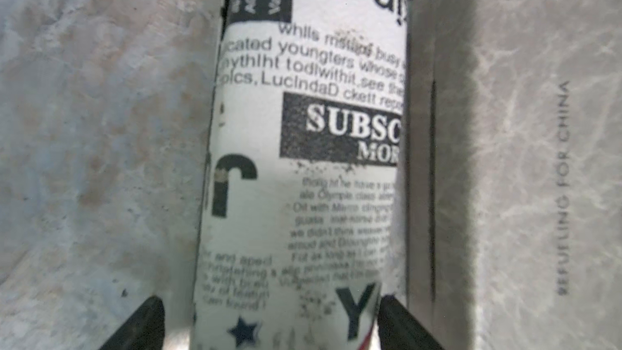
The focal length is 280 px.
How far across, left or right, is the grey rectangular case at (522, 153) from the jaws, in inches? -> right by 3 inches
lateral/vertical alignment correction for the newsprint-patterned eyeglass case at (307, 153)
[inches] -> right by 0 inches and up by 2 inches
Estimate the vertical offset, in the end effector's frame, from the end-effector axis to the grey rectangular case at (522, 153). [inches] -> up by 2 inches
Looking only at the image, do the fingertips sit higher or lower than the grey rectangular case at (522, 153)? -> lower
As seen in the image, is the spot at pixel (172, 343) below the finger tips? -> yes
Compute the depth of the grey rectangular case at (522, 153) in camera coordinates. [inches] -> ~4 inches
